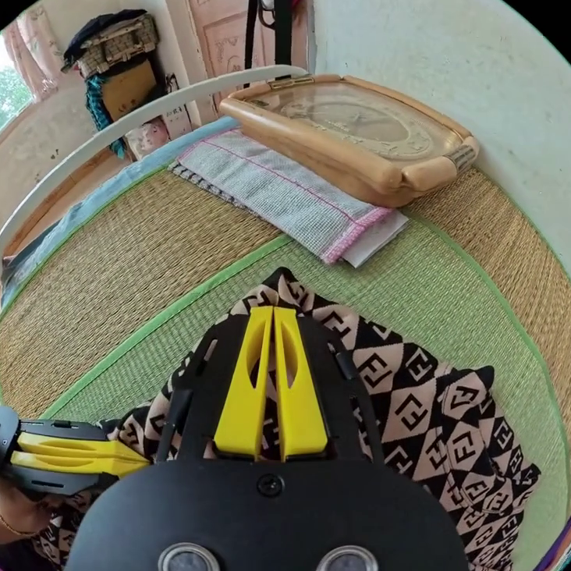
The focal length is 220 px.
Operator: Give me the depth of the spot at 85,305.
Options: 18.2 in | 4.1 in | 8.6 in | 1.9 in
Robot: 8.6 in
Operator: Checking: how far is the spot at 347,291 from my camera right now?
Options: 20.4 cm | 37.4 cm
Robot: 20.4 cm
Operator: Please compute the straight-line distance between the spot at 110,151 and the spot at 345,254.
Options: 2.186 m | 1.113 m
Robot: 2.186 m
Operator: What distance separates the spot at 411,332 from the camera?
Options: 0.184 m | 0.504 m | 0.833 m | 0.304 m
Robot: 0.184 m
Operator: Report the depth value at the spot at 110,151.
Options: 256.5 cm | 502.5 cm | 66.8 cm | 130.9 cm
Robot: 130.9 cm
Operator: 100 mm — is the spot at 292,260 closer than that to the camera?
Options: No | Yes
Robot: No
